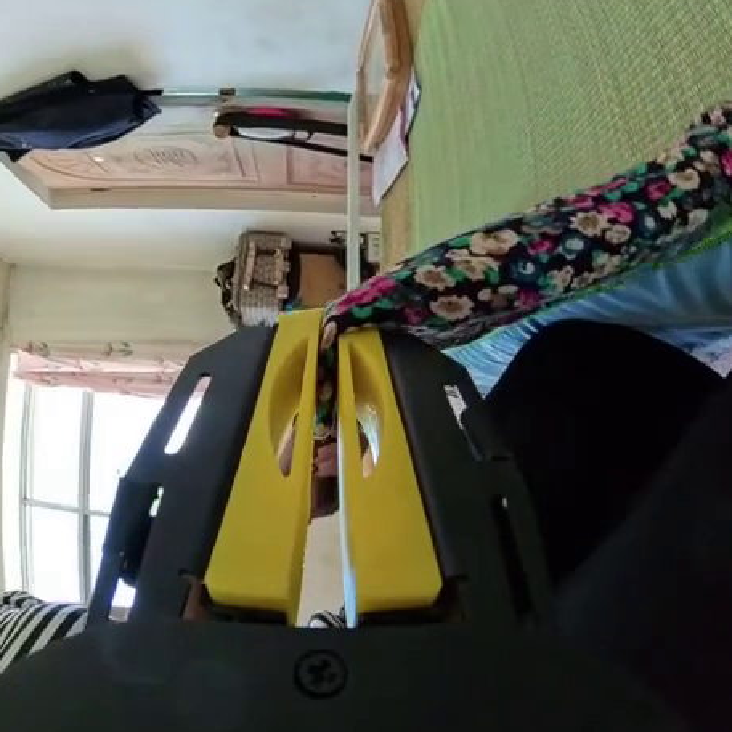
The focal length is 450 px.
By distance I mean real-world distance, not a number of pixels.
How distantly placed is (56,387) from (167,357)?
858mm

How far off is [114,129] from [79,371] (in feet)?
5.602

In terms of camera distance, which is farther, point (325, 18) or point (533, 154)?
point (325, 18)

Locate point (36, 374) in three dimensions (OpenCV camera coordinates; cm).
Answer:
(-191.4, 8.6, 220.4)

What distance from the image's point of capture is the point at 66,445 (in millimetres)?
2397

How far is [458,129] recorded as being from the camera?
516 millimetres

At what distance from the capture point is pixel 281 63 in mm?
955

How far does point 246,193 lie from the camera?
5.604 feet

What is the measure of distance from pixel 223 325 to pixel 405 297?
2.438 meters

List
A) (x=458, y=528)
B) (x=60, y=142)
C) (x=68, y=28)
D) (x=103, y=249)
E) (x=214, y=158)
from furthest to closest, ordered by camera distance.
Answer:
(x=103, y=249)
(x=214, y=158)
(x=60, y=142)
(x=68, y=28)
(x=458, y=528)

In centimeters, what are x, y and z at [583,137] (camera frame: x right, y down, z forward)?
(16.2, -16.1, 28.3)

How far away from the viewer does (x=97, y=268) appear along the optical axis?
7.557 feet

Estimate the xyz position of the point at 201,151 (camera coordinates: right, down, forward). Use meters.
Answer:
(-0.557, -0.726, 1.364)

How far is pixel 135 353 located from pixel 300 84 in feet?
5.832

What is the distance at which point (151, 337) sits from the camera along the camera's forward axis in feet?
7.664

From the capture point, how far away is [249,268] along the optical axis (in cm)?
191.4

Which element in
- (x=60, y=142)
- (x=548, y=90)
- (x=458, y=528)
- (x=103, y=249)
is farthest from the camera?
(x=103, y=249)

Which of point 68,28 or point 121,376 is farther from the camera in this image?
point 121,376

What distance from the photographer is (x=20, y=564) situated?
7.575 feet

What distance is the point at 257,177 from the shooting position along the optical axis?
1601 millimetres

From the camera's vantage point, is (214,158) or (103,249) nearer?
(214,158)

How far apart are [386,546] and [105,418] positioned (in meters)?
2.832

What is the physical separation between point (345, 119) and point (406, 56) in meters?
0.471
